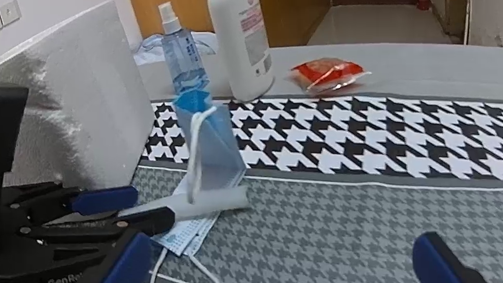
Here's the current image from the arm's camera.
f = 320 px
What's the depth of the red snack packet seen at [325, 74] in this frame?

Somewhere near 33.2 centimeters.

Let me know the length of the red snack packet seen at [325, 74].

Best guess, 7.5 centimeters.

